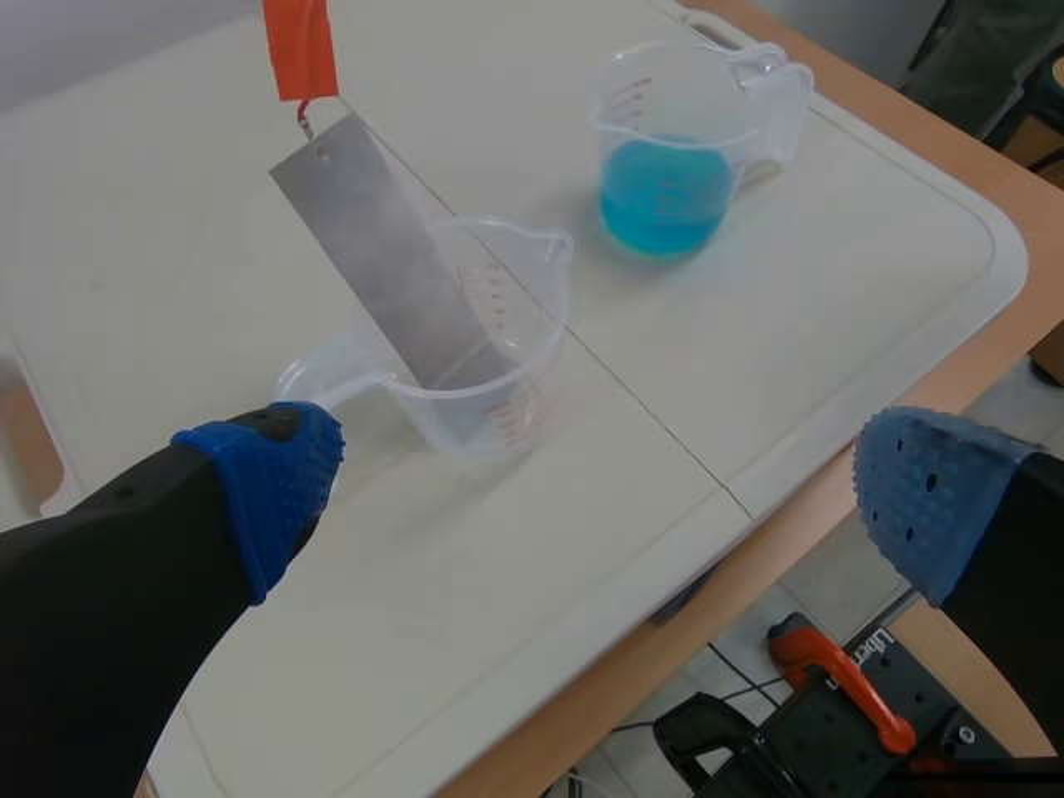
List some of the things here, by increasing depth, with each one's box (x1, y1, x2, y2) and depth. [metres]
metal plate: [271, 115, 510, 389]; 0.263 m
blue liquid: [600, 140, 733, 256]; 0.354 m
white plastic cutting board: [0, 0, 1026, 798]; 0.393 m
clear plastic measuring cup: [592, 43, 813, 256]; 0.399 m
orange clamp handle: [768, 627, 918, 756]; 0.490 m

